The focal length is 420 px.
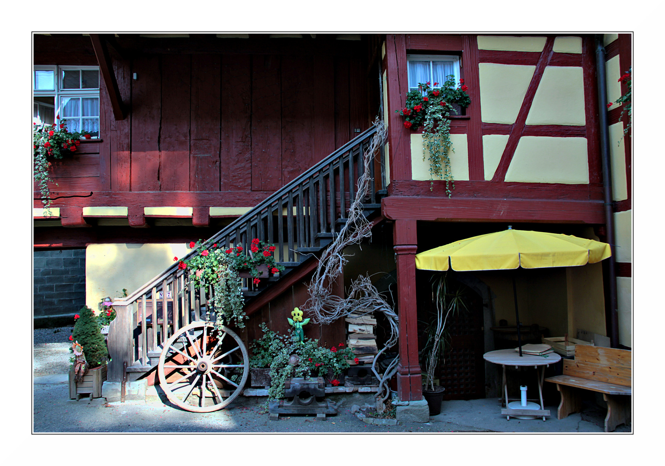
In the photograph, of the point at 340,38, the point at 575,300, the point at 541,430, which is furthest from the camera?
the point at 340,38

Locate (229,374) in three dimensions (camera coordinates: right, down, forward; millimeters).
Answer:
(-1301, 1793, 5352)

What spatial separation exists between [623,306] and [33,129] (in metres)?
8.19

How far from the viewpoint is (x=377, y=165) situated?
5.66 meters

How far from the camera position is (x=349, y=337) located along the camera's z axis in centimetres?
534

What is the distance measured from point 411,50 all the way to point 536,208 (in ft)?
7.84

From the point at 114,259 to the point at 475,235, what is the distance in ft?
18.1

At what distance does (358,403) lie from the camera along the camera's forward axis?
16.5ft

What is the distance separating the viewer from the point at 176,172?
21.1 ft

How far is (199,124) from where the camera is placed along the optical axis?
653 cm

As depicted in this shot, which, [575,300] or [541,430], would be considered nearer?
[541,430]

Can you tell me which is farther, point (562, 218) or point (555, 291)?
point (555, 291)

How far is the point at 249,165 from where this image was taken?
6.51 metres

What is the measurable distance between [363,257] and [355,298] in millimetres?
785

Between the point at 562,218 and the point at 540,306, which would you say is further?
the point at 540,306

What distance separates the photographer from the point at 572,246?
4461 mm

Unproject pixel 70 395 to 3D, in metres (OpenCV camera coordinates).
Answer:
(-3.22, 1.99, 5.19)

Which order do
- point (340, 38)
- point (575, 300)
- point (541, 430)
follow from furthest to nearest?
1. point (340, 38)
2. point (575, 300)
3. point (541, 430)

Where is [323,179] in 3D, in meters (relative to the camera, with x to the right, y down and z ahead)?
(-0.12, -0.66, 5.27)

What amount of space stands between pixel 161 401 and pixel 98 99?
4.62m

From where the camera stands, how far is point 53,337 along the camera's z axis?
930cm

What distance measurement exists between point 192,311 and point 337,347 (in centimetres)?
184

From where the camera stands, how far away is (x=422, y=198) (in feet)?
15.9
